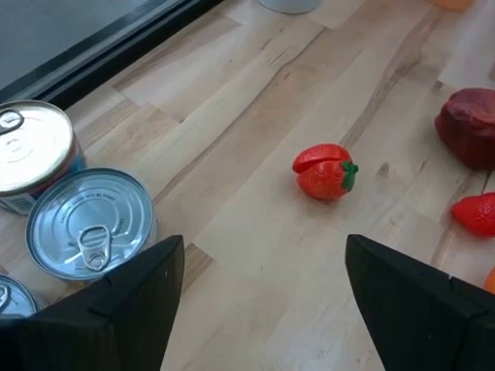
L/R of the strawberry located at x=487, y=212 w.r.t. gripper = Right.
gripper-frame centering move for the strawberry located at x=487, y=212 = Right: 0.185 meters, down: 0.050 meters.
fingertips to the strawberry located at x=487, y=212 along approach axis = 0.141 meters.
